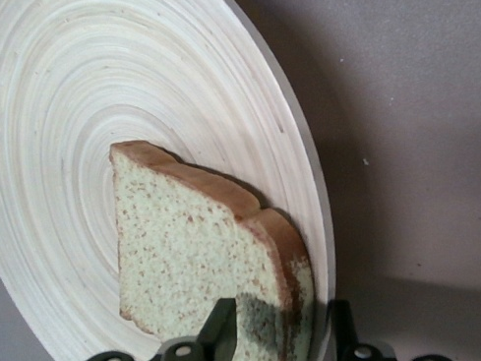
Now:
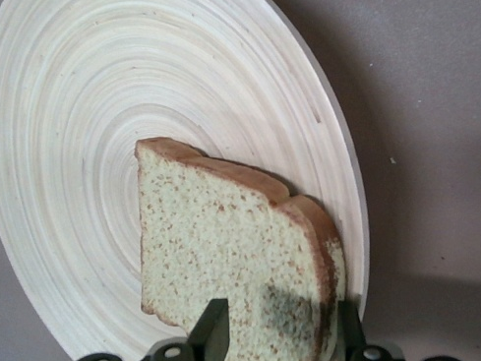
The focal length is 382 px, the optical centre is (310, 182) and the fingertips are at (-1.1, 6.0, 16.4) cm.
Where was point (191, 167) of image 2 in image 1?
[161, 175]
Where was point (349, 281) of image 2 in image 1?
[317, 301]
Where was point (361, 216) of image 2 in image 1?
[324, 233]
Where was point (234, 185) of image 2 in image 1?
[201, 196]
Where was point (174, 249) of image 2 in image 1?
[148, 257]
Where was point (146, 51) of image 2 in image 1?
[117, 50]
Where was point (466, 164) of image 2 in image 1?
[442, 166]
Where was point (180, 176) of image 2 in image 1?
[152, 183]
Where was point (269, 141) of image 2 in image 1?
[237, 148]
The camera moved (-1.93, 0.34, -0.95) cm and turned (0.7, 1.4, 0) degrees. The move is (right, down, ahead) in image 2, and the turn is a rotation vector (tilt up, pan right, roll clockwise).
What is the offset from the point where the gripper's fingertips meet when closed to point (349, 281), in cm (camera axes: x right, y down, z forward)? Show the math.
In image 1: (317, 301)
Lens distortion: small
Corrected for the turn = (317, 301) rotated by (-0.7, -1.4, 0) degrees = (308, 306)
Shift in x = 308 - 349 = -41 px
Pixels from centre = 308 - 310 = -2 px
Depth = (focal length × move right - pixels from centre × move ahead) / shift = (382 × (-1.93) - (-2) × (-0.95)) / (-41) = (-737.26 - 1.9) / (-41) = -739.16 / (-41) = 18.0 cm
Right of the camera = (x - centre x) × depth / focal length = (349 - 310) × 18.0 / 382 = 1.8 cm
Down from the camera = (y - centre y) × depth / focal length = (281 - 182) × 18.0 / 382 = 4.7 cm
Offset = (right, down, depth) - fingertips = (1.8, 4.7, 18.0) - (-1.1, 6.0, 16.4) = (2.9, -1.3, 1.6) cm
Between the fingers? no
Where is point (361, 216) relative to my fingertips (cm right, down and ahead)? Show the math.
In image 1: (324, 233)
Lens distortion: small
Corrected for the turn = (324, 233) rotated by (-0.7, -1.4, 0) degrees = (315, 238)
Shift in x = 315 - 361 = -46 px
Pixels from centre = 315 - 310 = 5 px
Depth = (focal length × move right - pixels from centre × move ahead) / shift = (382 × (-1.93) - 5 × (-0.95)) / (-46) = (-737.26 - (-4.75)) / (-46) = -732.51 / (-46) = 15.9 cm
Right of the camera = (x - centre x) × depth / focal length = (361 - 310) × 15.9 / 382 = 2.1 cm
Down from the camera = (y - centre y) × depth / focal length = (216 - 182) × 15.9 / 382 = 1.4 cm
Offset = (right, down, depth) - fingertips = (2.1, 1.4, 15.9) - (-1.1, 6.0, 16.4) = (3.2, -4.6, -0.5) cm
Between the fingers? no
